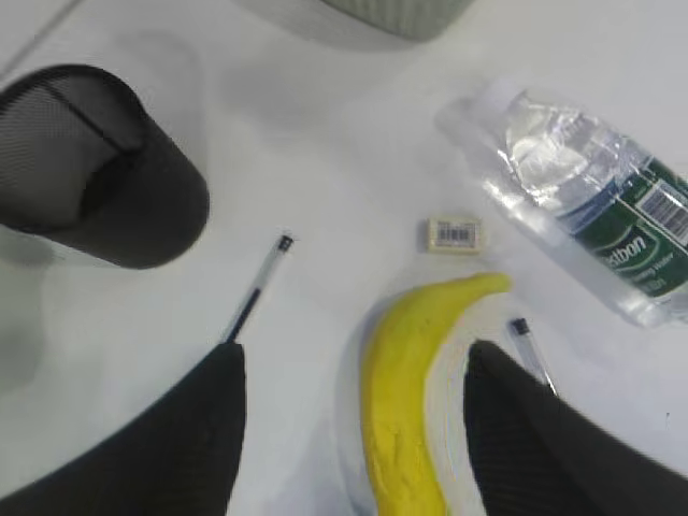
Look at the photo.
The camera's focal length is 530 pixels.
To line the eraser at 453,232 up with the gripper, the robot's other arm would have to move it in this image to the left.
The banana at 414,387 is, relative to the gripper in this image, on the right.
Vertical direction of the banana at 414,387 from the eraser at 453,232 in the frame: down
